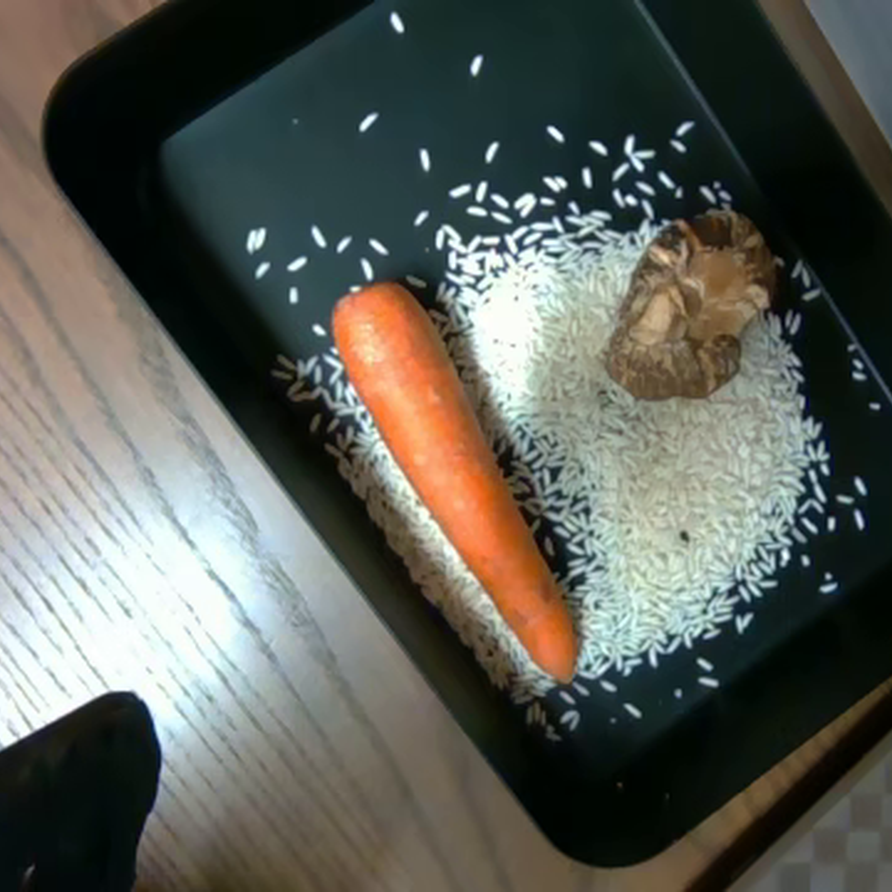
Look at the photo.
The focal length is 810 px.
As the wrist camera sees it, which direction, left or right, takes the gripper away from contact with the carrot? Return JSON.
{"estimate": "right"}
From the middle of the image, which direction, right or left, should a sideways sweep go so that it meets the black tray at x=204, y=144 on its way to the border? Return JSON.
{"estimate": "left"}
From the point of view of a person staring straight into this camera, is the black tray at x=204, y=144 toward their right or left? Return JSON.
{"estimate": "right"}
